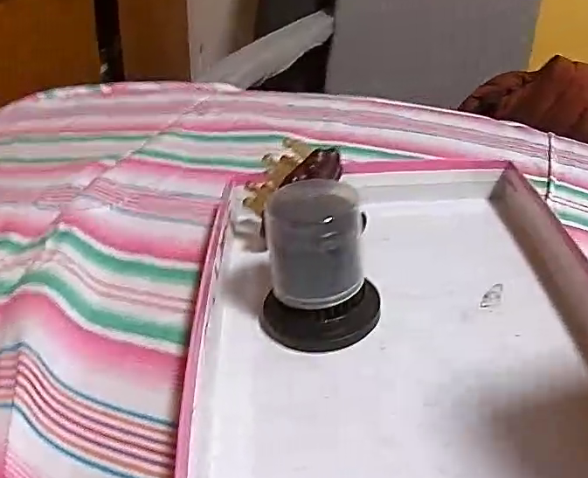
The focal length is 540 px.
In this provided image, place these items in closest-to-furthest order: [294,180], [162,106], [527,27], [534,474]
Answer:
[534,474]
[294,180]
[162,106]
[527,27]

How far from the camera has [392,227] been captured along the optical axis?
0.327 meters

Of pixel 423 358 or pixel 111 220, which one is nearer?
pixel 423 358

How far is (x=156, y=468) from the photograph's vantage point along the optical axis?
7.90 inches

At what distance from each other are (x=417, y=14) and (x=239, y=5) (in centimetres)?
59.9

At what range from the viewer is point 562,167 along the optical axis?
1.322 ft

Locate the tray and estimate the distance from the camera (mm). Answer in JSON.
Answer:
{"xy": [403, 477], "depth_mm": 183}

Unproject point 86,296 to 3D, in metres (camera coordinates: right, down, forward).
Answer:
(-0.123, 0.027, 0.300)

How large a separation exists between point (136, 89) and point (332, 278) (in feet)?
1.680

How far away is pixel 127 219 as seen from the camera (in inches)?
14.52

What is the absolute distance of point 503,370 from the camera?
0.729ft

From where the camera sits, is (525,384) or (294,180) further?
(294,180)

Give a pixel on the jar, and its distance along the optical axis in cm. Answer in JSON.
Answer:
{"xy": [315, 254], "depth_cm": 22.9}

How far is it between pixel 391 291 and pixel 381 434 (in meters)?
0.092

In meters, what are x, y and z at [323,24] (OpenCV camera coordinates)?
(0.035, -0.421, 0.991)

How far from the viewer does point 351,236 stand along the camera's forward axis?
23.3cm

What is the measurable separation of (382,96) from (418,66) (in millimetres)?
94

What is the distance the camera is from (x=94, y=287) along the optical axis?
0.309 meters

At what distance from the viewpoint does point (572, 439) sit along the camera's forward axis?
186 millimetres
